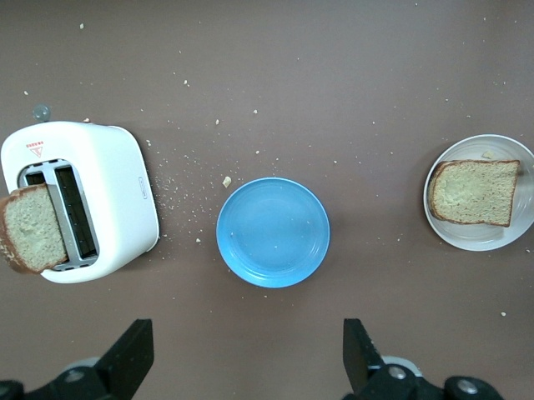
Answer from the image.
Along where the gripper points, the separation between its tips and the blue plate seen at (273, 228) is 417 mm.
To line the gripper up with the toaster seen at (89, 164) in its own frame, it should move 227 mm to the left and 90 mm up.
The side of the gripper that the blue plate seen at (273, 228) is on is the right.
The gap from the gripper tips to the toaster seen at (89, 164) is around 362 mm.
